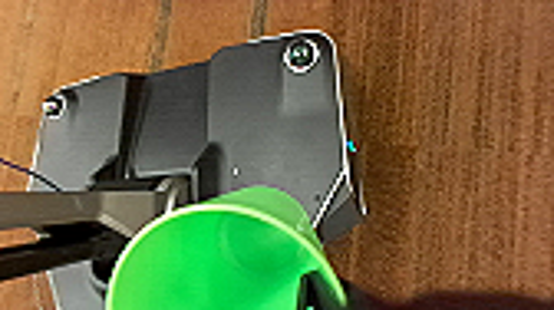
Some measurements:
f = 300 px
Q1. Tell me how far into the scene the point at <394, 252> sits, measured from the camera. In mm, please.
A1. 661 millimetres

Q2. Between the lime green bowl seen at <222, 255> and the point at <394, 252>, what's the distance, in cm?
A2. 58.6 centimetres

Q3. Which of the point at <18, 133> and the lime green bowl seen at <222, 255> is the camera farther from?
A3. The point at <18, 133>

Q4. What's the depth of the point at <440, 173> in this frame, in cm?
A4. 65.4 centimetres

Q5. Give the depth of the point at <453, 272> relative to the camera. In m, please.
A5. 0.629 metres

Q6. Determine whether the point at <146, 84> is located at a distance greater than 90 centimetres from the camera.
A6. No

